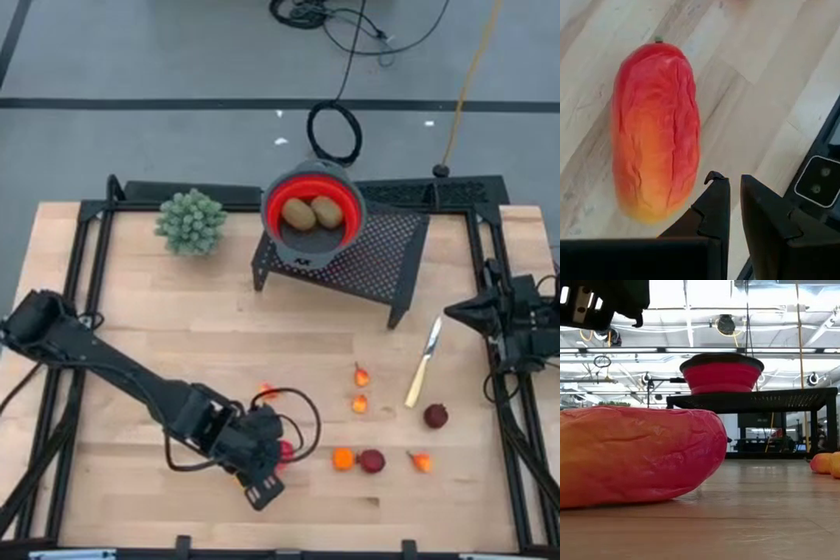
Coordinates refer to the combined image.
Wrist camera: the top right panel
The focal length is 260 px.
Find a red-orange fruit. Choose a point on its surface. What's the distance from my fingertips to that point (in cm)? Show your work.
Where the fingertips would meet: at (733, 184), depth ≈ 11.0 cm
Red-orange fruit: at (656, 142), depth ≈ 14.3 cm
Forward = object depth − fingertip depth = 14.3 − 11.0 = 3.3 cm
Right of the fingertips ≈ -3.9 cm
Down from the fingertips ≈ -1.7 cm
Total distance = √(forward² + right² + down²) = √(3.3² + (-3.9)² + (-1.7)²) = 5.4 cm
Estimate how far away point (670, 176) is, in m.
0.15
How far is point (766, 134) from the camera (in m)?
0.24
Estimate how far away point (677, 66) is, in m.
0.14
